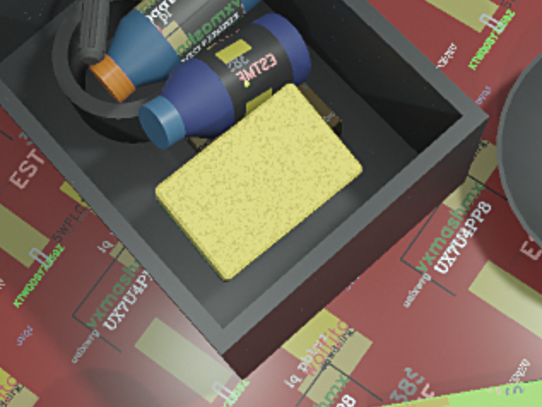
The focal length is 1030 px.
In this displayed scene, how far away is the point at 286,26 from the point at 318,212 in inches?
5.01

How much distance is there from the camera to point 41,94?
2.401ft

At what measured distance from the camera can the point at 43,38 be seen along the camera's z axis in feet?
2.44

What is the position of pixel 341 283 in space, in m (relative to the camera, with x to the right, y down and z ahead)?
(0.044, 0.050, 0.650)

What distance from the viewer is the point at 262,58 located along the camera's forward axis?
2.085 ft

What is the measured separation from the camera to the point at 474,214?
688 mm

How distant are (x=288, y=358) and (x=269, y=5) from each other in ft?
0.82

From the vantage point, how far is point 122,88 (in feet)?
2.11

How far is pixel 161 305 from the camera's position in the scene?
68.5cm

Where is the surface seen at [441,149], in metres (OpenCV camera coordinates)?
(0.095, -0.030, 0.576)

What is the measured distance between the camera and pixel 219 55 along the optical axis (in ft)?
2.07

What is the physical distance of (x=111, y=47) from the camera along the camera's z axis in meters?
0.65

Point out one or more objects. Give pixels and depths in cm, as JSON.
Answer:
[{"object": "sponge", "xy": [257, 182], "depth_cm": 60.0}, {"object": "bottle", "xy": [226, 82], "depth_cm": 62.3}]
